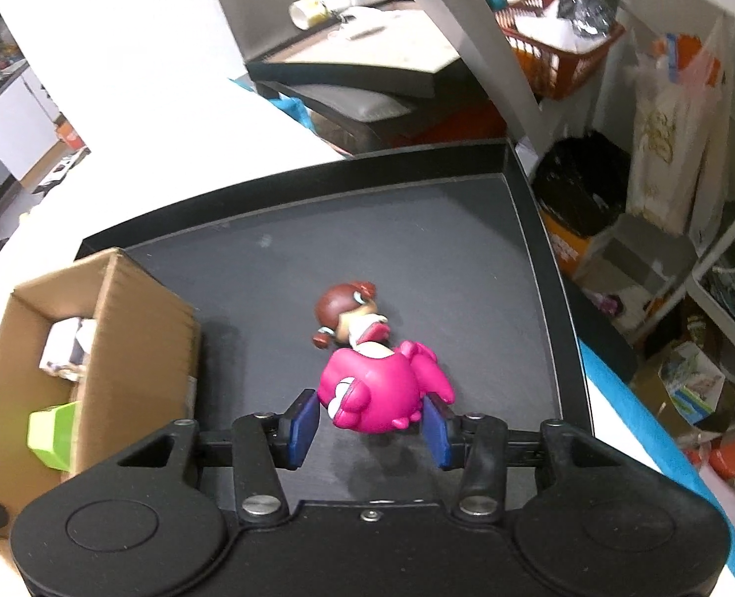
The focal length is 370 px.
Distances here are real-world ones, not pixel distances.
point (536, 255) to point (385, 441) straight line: 14.6 cm
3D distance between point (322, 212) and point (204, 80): 44.0 cm
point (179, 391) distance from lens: 19.5 cm
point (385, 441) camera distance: 19.4 cm
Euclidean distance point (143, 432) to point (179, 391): 3.8 cm
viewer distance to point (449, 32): 26.6 cm
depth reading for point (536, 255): 21.6 cm
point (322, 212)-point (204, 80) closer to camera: Point (322, 212)
